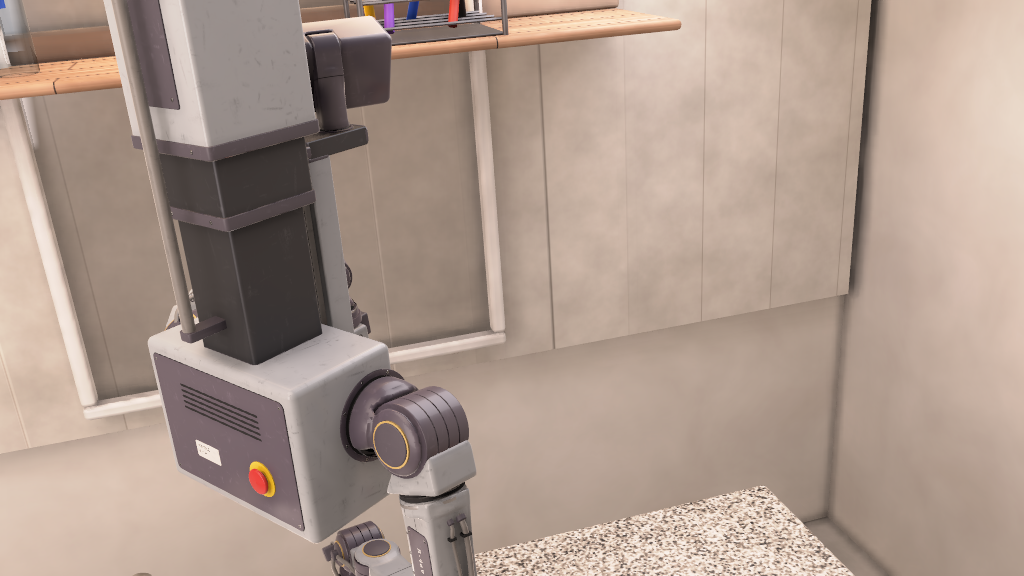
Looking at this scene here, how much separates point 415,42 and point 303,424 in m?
0.96

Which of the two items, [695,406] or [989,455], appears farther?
[695,406]

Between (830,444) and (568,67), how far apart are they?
5.187 feet

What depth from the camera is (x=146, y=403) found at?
215.0cm

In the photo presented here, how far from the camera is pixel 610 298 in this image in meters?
2.50

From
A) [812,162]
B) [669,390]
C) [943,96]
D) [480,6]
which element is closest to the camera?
[480,6]

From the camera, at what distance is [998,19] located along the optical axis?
6.803ft

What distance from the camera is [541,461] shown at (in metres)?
2.70

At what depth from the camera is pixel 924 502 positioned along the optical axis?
8.547 ft

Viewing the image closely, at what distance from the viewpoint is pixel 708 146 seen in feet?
7.96

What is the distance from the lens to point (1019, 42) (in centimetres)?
202.8

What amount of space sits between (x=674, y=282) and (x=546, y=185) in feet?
1.58

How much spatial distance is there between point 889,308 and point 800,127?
587mm

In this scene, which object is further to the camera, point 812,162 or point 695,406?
point 695,406

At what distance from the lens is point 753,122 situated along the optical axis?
243.8cm

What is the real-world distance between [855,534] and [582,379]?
3.606ft

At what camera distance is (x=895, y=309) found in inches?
101.93

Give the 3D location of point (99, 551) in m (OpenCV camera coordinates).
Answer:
(-1.077, 0.688, 2.401)

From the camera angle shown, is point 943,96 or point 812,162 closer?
point 943,96

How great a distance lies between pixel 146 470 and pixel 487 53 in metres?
1.36

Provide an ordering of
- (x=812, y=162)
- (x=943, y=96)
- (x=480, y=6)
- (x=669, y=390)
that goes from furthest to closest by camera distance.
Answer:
(x=669, y=390)
(x=812, y=162)
(x=943, y=96)
(x=480, y=6)

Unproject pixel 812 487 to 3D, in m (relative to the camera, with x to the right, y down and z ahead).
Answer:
(0.996, 0.661, 3.048)

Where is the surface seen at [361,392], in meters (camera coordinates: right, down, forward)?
(-0.180, 0.125, 1.103)
